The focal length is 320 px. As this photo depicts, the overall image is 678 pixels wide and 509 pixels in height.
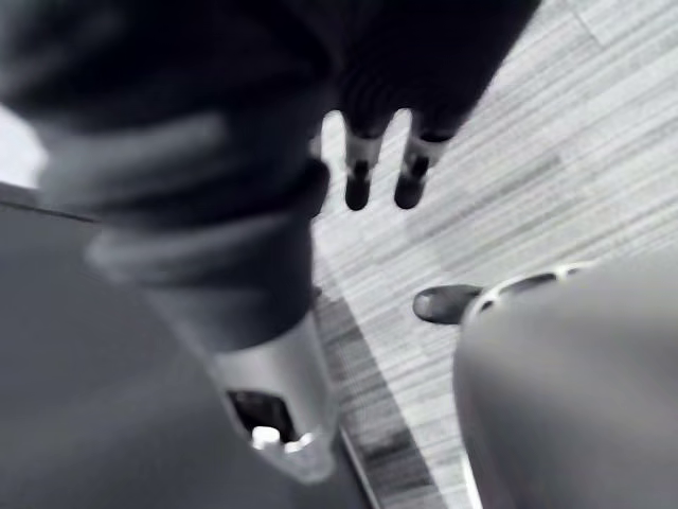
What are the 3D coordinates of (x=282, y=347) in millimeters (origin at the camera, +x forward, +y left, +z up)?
(75, 12, -19)

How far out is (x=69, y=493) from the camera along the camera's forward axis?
160 mm

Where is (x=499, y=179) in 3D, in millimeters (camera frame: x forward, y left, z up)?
(585, -299, 152)

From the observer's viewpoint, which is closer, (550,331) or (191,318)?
(191,318)

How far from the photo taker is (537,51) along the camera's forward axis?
0.577 m

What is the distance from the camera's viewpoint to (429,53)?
0.269 feet

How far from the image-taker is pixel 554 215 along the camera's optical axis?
0.552 metres

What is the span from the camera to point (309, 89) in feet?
0.176

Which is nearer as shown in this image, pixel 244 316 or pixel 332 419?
pixel 244 316

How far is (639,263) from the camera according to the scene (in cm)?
11.1

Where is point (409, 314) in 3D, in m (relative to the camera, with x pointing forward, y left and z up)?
(0.625, -0.148, -0.096)

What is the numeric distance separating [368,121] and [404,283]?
1.783 ft

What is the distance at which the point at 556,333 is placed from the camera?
103mm

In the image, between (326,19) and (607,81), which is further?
(607,81)

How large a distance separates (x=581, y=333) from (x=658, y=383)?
0.073 ft

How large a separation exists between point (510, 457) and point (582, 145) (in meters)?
0.634

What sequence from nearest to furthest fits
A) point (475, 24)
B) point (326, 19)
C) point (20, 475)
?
point (326, 19) → point (475, 24) → point (20, 475)

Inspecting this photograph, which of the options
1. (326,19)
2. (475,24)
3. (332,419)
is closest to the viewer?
(326,19)

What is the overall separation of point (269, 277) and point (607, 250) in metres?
0.646

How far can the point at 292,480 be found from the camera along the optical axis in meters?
0.298

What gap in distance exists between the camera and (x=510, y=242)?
573 millimetres

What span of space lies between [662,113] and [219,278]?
743 mm

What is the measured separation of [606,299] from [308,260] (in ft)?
0.319
